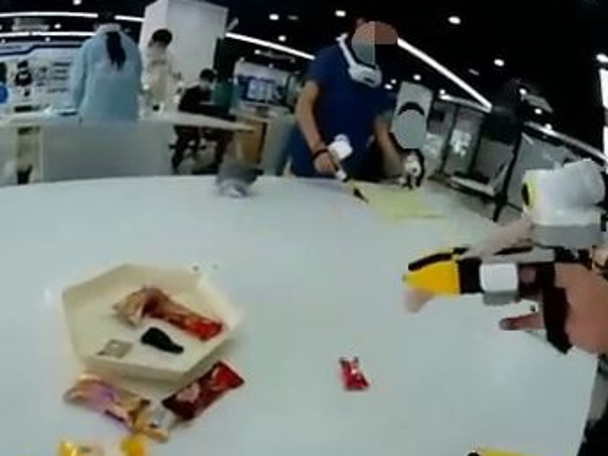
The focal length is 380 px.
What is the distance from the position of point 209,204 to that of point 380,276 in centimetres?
45.1

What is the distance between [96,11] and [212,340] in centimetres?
705.3

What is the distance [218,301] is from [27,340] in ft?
0.795

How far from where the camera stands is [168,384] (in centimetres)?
32.3

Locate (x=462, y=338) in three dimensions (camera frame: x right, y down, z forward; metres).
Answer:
(0.273, 0.174, 0.575)

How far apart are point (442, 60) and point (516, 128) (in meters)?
4.317

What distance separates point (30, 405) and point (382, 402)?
1.221 ft

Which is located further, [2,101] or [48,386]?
[2,101]

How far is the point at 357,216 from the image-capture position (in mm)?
1106

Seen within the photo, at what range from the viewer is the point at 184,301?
0.466 meters

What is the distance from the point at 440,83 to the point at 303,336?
6220 millimetres

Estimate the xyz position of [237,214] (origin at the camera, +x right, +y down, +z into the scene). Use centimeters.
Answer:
(-15.5, -3.2, 87.5)

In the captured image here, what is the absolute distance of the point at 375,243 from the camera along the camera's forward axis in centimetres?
91.7

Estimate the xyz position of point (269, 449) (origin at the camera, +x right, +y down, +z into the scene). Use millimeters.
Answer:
(-26, 196, 290)

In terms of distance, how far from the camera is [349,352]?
1.527ft

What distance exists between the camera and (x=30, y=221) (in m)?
0.600

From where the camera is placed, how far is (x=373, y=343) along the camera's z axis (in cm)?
49.8

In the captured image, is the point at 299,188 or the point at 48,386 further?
the point at 299,188

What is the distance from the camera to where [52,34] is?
4.845 metres

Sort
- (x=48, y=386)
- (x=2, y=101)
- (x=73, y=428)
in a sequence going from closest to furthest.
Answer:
(x=73, y=428), (x=48, y=386), (x=2, y=101)

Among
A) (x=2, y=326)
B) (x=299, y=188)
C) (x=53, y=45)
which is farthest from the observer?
(x=53, y=45)

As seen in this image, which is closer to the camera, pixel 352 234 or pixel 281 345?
pixel 281 345

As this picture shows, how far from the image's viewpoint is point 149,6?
16.812 feet
